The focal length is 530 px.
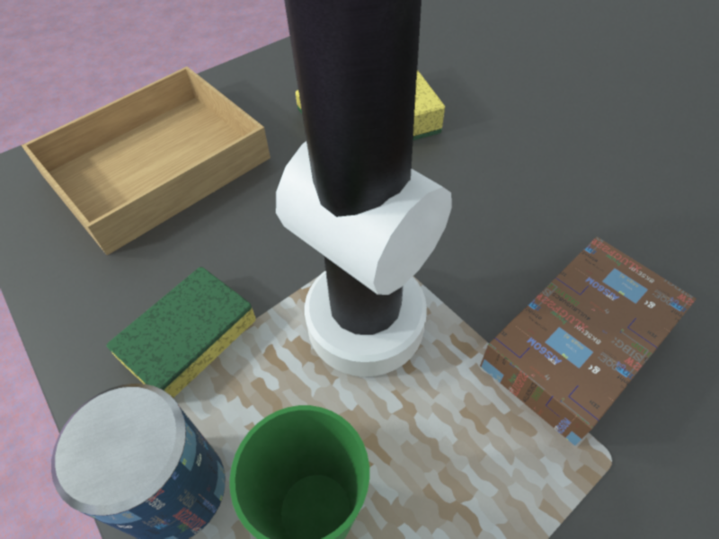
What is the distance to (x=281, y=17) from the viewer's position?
2100mm

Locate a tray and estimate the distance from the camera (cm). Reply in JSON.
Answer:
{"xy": [146, 155], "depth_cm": 59.3}

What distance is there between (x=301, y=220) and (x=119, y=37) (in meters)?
2.116

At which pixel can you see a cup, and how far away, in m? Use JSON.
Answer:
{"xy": [300, 475], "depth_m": 0.379}

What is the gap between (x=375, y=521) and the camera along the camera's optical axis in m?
0.370

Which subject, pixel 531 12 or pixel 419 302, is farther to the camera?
pixel 531 12

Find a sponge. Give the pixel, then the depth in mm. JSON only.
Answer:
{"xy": [182, 332], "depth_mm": 431}

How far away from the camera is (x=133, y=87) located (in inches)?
72.78

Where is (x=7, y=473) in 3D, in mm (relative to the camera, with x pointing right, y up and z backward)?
(-726, -422, -1087)

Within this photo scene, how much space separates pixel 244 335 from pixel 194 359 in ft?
0.170

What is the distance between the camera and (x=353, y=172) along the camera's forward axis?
0.272 meters

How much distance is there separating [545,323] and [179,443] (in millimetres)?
280

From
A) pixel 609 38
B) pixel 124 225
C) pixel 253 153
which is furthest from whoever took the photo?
pixel 609 38

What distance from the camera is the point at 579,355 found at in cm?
39.8

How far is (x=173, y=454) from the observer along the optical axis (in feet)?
0.958

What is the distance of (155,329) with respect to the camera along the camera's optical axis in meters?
0.433

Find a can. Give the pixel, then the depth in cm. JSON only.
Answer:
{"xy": [138, 464], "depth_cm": 28.8}

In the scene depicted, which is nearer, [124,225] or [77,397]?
[77,397]

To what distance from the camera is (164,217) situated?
1.759 ft

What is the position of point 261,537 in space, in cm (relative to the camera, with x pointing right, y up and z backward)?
(-5.1, -13.8, -27.2)

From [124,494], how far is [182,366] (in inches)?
5.58
